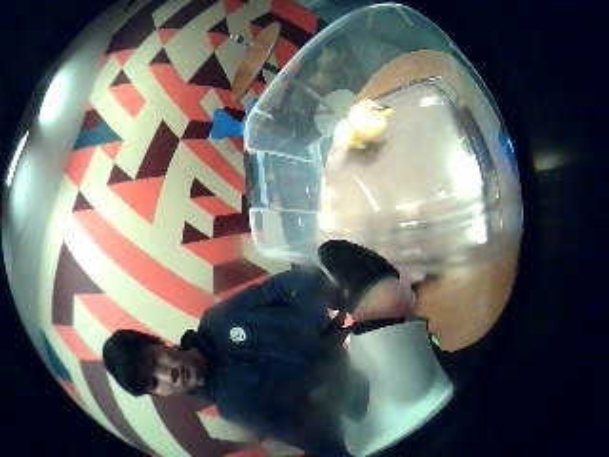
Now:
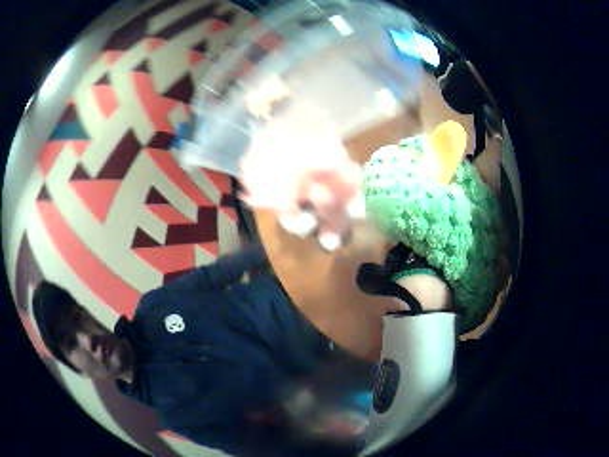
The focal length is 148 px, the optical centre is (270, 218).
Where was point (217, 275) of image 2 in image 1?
[270, 291]
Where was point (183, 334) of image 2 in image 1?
[245, 342]
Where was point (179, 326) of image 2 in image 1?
[242, 337]
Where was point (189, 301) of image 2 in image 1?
[248, 316]
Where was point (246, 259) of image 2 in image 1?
[298, 279]
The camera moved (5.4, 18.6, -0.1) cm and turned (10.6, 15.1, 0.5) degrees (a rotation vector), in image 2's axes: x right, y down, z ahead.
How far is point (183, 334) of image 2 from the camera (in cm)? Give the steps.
Same point in image 1: (245, 342)
Lens distortion: too large to triangulate
Depth by eye ≈ 27.1 cm
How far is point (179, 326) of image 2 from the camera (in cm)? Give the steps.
Same point in image 1: (242, 337)
Lens distortion: too large to triangulate
Depth by eye ≈ 28.4 cm
